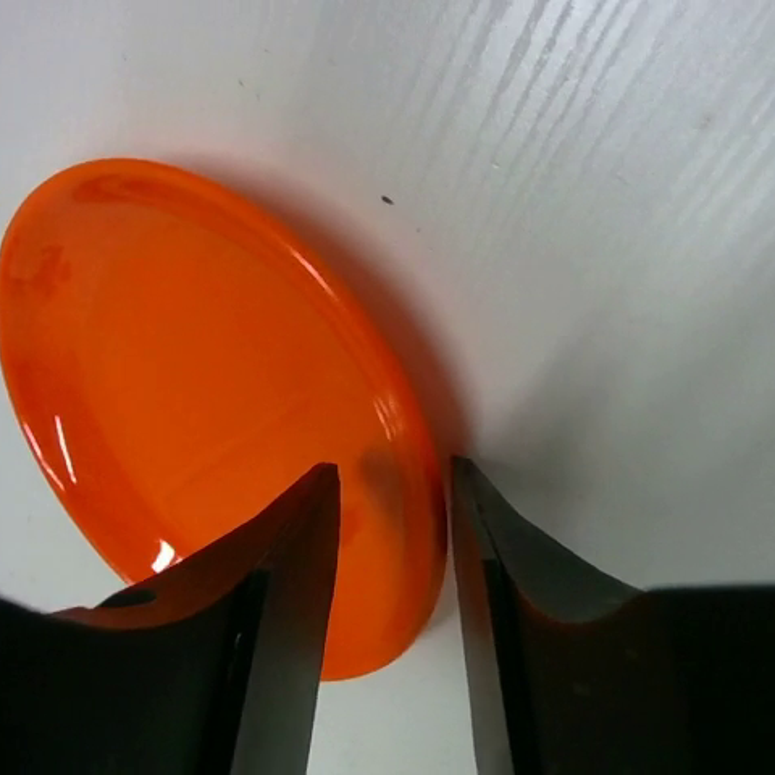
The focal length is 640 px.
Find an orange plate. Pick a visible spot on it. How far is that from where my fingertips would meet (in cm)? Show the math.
Where the fingertips would meet: at (395, 474), depth: about 14.9 cm
Orange plate: at (191, 362), depth: about 16.6 cm
Ahead = object depth - fingertip depth = 16.6 - 14.9 = 1.7 cm
Right of the fingertips: about -5.4 cm
Down from the fingertips: about -2.7 cm
Distance = sqrt(ahead^2 + right^2 + down^2) = sqrt(1.7^2 + (-5.4)^2 + (-2.7)^2) = 6.3 cm
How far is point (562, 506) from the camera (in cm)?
14.1
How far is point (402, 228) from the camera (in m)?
0.131
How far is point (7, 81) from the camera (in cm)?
16.7
